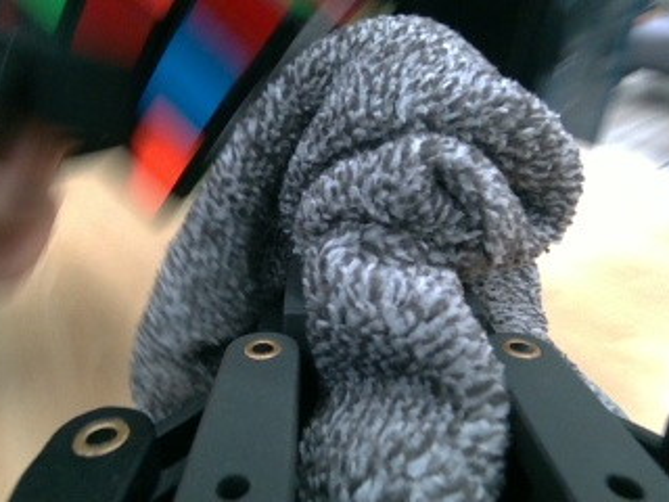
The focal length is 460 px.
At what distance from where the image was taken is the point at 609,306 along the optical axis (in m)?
0.262

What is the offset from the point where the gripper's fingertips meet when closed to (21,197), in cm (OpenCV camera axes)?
(-11.2, -2.7, 3.8)

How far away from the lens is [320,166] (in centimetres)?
7.8

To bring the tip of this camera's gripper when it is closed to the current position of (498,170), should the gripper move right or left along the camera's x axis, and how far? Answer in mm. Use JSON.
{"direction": "right", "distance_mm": 20}

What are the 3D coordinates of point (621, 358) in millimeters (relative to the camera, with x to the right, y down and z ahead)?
(145, 54, 229)

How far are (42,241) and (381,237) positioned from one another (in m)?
0.159

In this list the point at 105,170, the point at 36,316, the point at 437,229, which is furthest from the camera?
the point at 105,170

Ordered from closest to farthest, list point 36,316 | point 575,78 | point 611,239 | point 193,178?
point 193,178, point 36,316, point 611,239, point 575,78

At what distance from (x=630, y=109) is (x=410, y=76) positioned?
3203mm

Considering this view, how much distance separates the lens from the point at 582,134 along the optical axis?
1.720 meters

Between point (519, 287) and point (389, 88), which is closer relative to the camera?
point (389, 88)

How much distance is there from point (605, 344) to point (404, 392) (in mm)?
220

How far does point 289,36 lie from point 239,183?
0.027 metres

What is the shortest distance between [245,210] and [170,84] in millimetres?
27

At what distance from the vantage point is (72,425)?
60 mm

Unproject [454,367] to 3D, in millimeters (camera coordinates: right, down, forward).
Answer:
(17, 16, 63)

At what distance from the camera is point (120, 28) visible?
8.3cm

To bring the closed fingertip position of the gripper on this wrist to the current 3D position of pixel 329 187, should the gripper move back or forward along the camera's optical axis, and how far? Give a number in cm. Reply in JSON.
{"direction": "back", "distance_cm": 3.8}

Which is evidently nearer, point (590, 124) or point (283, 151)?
point (283, 151)

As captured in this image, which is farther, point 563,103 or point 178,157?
point 563,103

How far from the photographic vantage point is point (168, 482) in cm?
6.2

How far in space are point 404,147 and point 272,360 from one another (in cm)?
3.9

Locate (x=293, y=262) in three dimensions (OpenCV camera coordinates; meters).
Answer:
(-0.008, 0.002, 0.089)

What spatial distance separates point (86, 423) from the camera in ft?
0.199

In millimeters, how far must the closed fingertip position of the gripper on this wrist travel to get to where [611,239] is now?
283

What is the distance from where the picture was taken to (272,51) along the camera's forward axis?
80 millimetres

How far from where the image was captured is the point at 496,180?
7.1 cm
